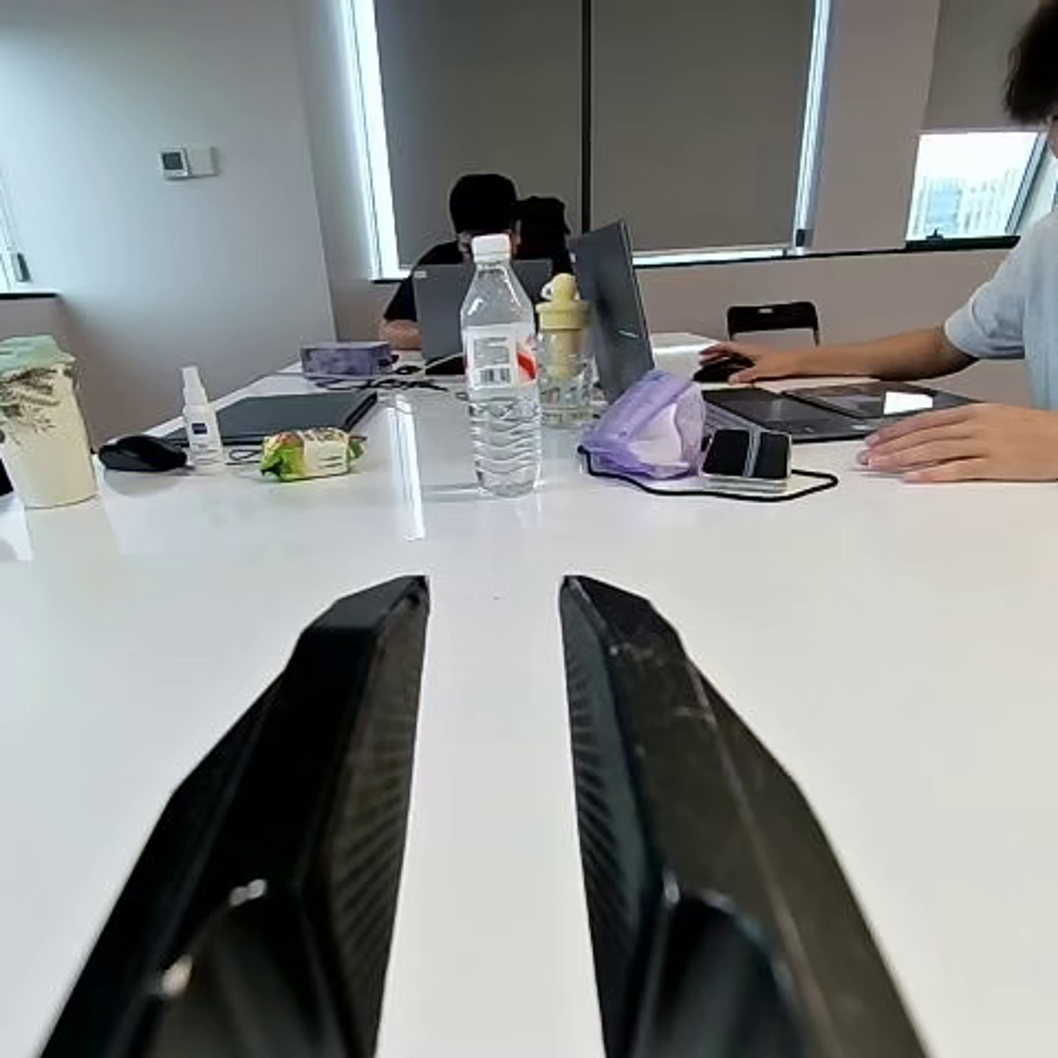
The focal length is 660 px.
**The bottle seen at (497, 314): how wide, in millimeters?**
58 millimeters

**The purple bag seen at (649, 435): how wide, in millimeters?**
100 millimeters

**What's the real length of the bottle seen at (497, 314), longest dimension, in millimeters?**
215 millimeters

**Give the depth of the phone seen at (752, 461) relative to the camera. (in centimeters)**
62 centimeters

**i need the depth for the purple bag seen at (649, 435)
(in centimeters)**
63 centimeters

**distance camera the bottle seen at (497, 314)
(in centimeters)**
55 centimeters

